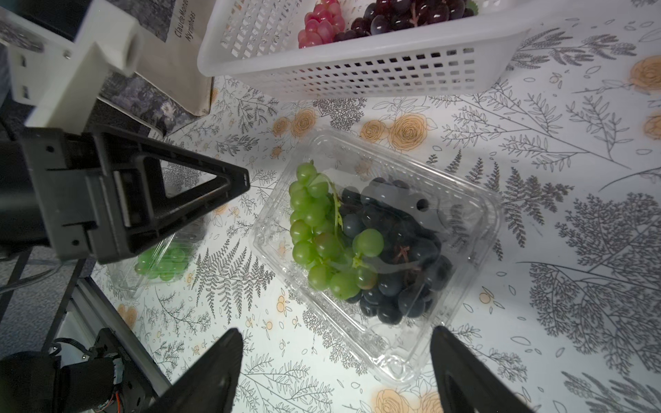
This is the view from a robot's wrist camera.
- does pixel (x=61, y=240) exceed 10 in in distance from the camera
Reply YES or NO.
- NO
- farther from camera: pixel (x=240, y=256) or the green grapes at (x=321, y=242)? Use a full sentence.
- Between pixel (x=240, y=256) and the green grapes at (x=321, y=242), the one lying at greater depth is pixel (x=240, y=256).
- Please tell me the depth of pixel (x=73, y=388) as seen from the camera. Use a full sentence.
- The distance between the camera and pixel (x=73, y=388) comes out to 12.5 in.
- Which one's nearer, pixel (x=272, y=260) or pixel (x=80, y=329)? Use a full sentence.
- Of pixel (x=272, y=260) and pixel (x=80, y=329), the one in front from the camera's view is pixel (x=272, y=260).
